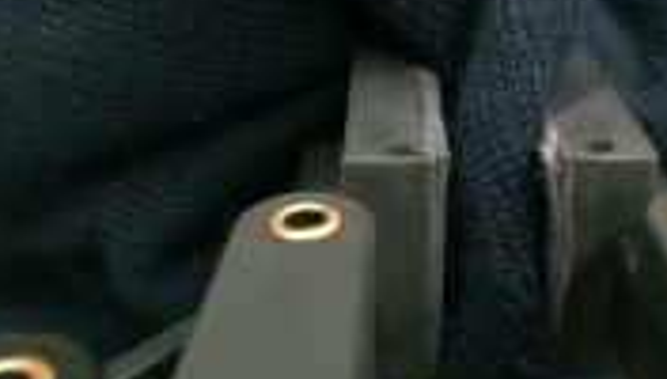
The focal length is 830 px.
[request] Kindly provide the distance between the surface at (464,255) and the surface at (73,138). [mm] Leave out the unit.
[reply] 51
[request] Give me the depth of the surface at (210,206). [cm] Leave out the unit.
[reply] 10.9
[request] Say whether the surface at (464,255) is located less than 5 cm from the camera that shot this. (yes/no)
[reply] No
